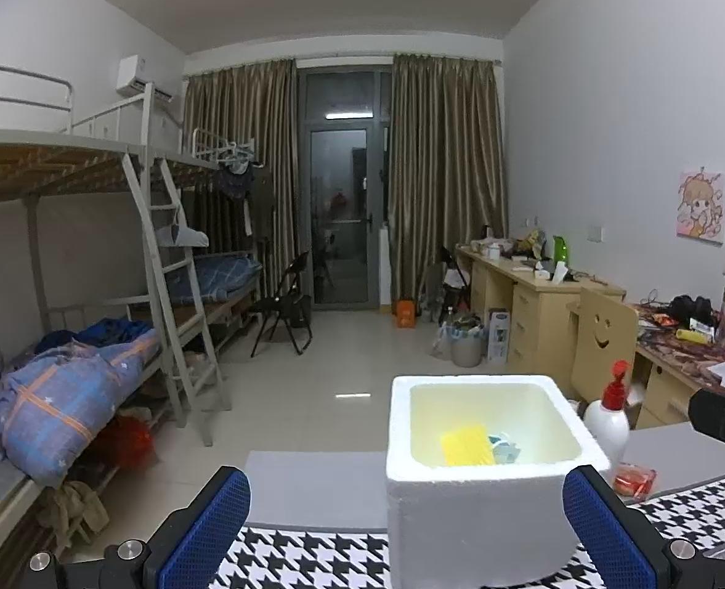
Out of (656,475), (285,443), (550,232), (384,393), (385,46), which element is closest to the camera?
(656,475)

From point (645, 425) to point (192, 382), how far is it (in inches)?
79.21

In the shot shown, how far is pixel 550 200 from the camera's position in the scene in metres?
2.652

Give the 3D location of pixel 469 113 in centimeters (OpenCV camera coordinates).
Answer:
(101.7, -189.9, 347.2)

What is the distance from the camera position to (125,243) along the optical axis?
272.6 cm

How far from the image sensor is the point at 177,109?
11.222 ft

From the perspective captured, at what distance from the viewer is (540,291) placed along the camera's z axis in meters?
1.717

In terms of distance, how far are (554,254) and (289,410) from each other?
7.067ft

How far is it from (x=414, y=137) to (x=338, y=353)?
7.292 ft

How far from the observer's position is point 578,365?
4.179ft

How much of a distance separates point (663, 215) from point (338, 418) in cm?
199.9

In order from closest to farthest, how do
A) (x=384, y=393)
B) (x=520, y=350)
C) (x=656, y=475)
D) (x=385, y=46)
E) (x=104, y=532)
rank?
(x=656, y=475)
(x=104, y=532)
(x=520, y=350)
(x=384, y=393)
(x=385, y=46)

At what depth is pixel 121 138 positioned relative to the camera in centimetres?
253.0

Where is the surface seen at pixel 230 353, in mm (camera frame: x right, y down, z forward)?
(-1085, 453, 2951)

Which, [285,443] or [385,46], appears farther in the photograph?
[385,46]

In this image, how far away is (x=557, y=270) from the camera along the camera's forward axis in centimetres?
180.6

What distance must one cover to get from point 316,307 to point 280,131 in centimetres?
191.8

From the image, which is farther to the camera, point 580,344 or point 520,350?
point 520,350

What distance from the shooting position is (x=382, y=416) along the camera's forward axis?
6.504 ft

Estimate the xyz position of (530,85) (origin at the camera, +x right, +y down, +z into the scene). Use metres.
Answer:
(1.409, -1.954, 2.802)

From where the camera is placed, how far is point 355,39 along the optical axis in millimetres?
3339

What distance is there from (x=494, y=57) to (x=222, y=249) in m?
3.495

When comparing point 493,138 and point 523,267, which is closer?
point 523,267
